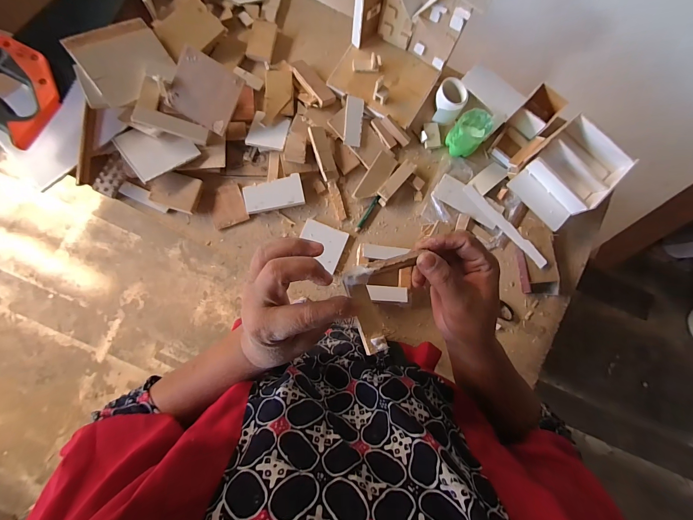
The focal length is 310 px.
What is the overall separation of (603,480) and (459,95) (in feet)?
5.638

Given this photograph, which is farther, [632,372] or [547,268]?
[632,372]

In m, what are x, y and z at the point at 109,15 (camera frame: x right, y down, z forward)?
(-0.421, -0.432, 0.544)

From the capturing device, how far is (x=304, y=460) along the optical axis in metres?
0.229

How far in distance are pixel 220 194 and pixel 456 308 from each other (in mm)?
448

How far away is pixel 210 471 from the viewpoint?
22.2cm

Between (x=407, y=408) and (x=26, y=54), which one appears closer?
(x=407, y=408)

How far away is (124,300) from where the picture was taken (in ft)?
4.285

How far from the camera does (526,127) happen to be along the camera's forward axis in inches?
22.83

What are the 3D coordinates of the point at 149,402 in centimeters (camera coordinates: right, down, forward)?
(-20.0, 14.5, 31.1)

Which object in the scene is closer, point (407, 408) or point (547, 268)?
point (407, 408)

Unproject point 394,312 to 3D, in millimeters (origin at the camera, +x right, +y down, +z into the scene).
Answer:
(85, 92, 542)

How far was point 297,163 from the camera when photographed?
0.549 m

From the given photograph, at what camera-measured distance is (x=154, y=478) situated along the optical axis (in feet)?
0.637

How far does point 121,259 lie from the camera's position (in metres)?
1.340

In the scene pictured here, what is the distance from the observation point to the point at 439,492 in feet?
0.720

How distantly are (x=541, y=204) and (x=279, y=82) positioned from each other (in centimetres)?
52.9

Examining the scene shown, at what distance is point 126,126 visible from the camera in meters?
0.528

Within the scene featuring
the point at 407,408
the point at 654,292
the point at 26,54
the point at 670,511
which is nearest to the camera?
the point at 407,408

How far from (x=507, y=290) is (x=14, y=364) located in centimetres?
184.4

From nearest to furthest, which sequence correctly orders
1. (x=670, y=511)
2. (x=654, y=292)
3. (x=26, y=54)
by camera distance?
(x=26, y=54)
(x=670, y=511)
(x=654, y=292)

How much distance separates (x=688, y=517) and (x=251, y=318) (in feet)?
6.804

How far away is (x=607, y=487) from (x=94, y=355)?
2.254 metres
